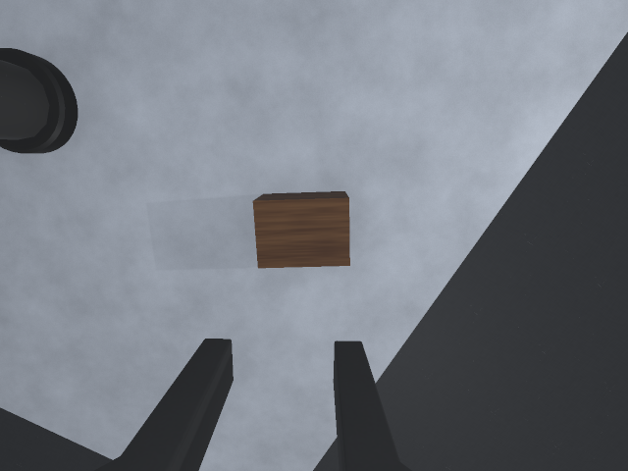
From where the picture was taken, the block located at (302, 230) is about 295 mm away.
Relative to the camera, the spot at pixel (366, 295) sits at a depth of 365 mm.
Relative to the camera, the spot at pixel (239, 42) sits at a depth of 312 mm.
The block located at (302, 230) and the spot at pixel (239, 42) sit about 180 mm from each other.
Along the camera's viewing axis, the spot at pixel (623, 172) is 1180 mm out.
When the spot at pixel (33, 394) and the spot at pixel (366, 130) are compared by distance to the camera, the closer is the spot at pixel (366, 130).
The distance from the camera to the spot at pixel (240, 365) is 387 mm.
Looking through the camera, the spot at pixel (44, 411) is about 407 mm away.
